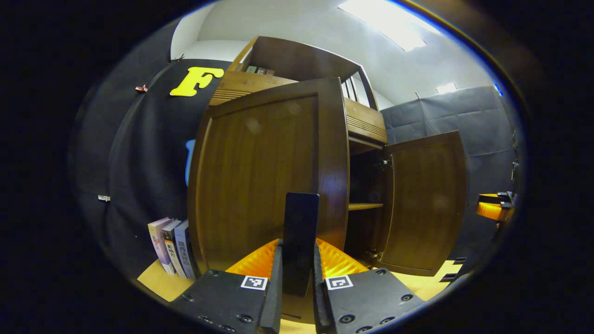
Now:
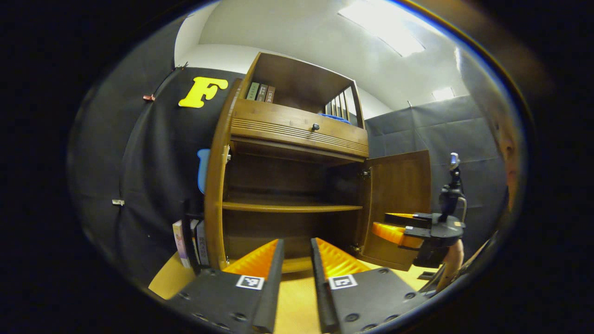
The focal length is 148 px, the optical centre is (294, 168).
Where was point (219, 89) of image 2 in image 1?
[214, 77]
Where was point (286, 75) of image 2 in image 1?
[287, 59]
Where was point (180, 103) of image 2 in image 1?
[172, 92]
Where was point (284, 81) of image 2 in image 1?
[284, 66]
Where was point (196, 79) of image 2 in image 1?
[190, 69]
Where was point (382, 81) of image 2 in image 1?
[385, 75]
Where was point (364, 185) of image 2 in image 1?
[385, 178]
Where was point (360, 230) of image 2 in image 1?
[379, 233]
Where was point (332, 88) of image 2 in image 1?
[338, 73]
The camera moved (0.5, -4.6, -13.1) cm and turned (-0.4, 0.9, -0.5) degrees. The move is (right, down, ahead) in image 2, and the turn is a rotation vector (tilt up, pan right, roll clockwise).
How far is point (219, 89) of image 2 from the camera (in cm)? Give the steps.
In image 1: (214, 77)
Lens distortion: too large to triangulate
Depth ≈ 79.9 cm
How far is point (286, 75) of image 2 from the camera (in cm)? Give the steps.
In image 1: (287, 59)
Lens distortion: too large to triangulate
Depth ≈ 70.5 cm
